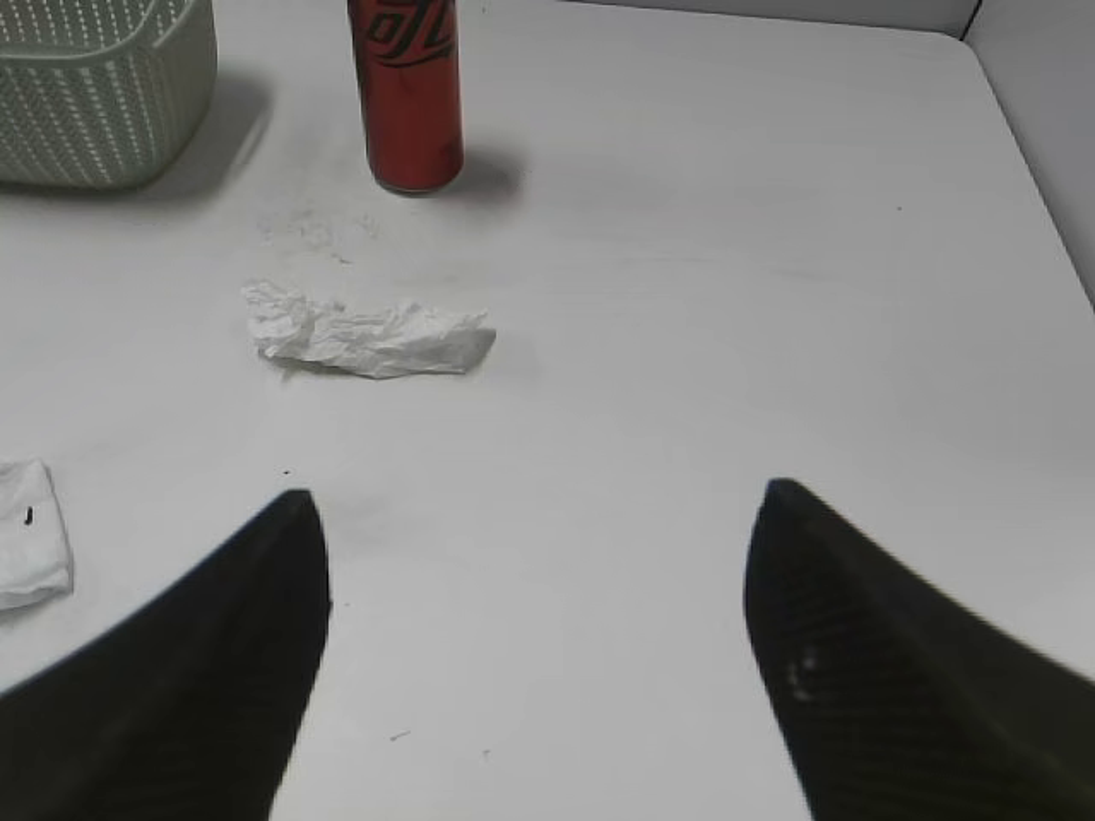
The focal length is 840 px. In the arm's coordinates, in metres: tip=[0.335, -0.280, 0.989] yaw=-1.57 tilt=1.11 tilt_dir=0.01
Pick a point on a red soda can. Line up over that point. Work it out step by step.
Red soda can: at (406, 89)
Spot straight below the gripper: below the image
Offset right in the image ≈ -0.064 m
Offset up in the image ≈ 0.326 m
Image right, in the arm's axes = (cos(yaw), sin(yaw)) = (cos(-1.57), sin(-1.57)) = (0.001, -1.000)
Image up, in the arm's axes = (-sin(yaw), cos(yaw)) = (1.000, 0.001)
Move = offset right × image right + offset up × image up = -0.064 × (0.001, -1.000) + 0.326 × (1.000, 0.001) = (0.326, 0.064) m
Goal = tip + move = (0.335, -0.280) + (0.326, 0.064) = (0.661, -0.216) m
Length of the move = √(0.326² + 0.064²) = 0.332 m
Lined up already (within 0.02 m)? 0.332 ≥ 0.02, so no
